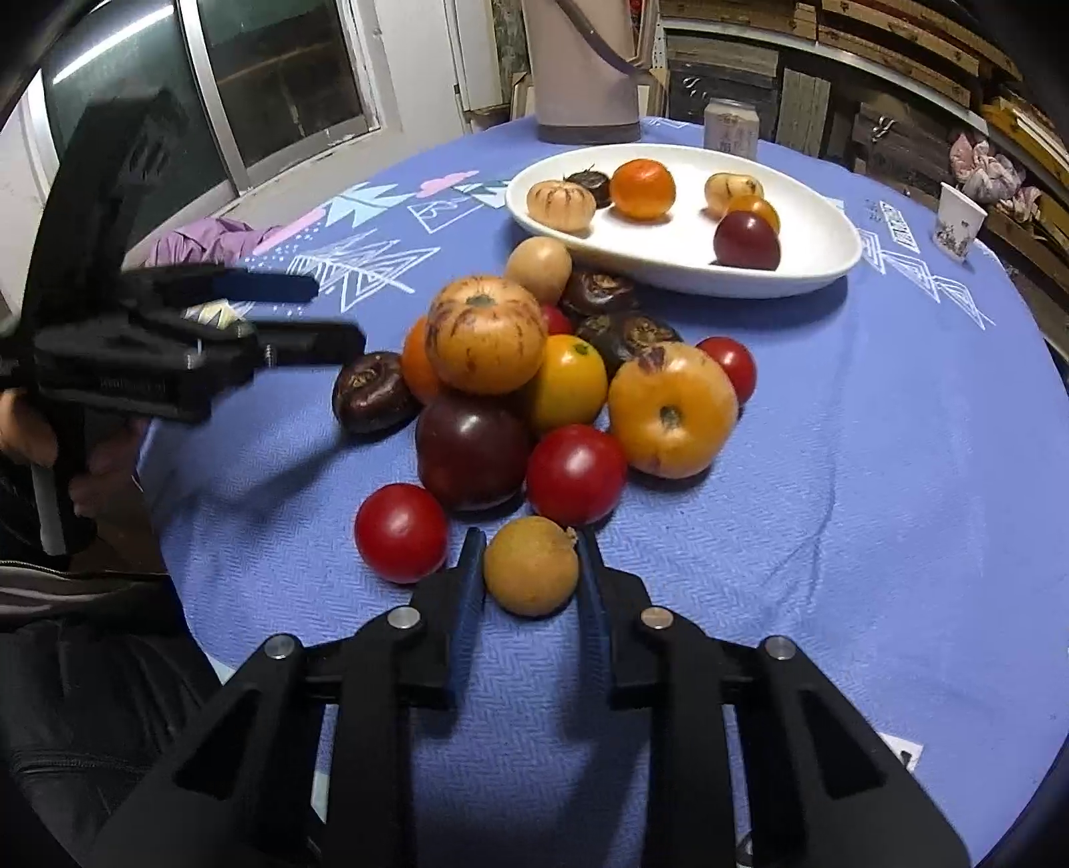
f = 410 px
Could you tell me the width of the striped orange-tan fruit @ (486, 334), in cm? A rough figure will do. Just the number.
4
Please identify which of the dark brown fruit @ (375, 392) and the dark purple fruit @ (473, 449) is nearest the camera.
dark purple fruit
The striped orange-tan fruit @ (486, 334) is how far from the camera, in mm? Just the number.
109
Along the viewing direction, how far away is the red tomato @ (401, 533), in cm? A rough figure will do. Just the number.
11
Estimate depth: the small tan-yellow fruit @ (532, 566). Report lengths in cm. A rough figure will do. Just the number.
11
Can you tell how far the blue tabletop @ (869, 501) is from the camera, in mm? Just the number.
120
